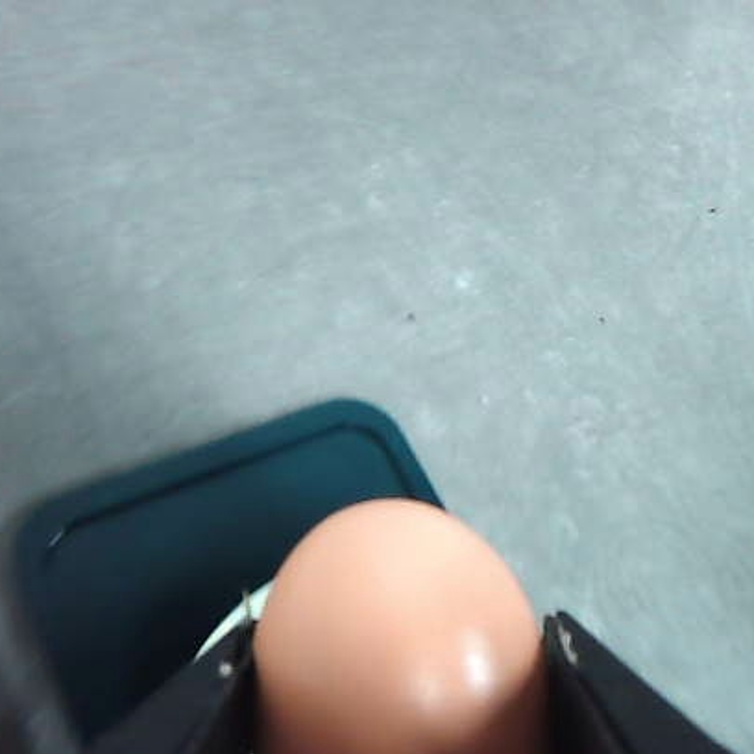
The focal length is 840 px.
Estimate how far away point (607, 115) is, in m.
0.54
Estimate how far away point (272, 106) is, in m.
0.46
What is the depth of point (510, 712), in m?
0.10
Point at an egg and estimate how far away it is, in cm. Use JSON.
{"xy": [405, 729], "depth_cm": 9.9}
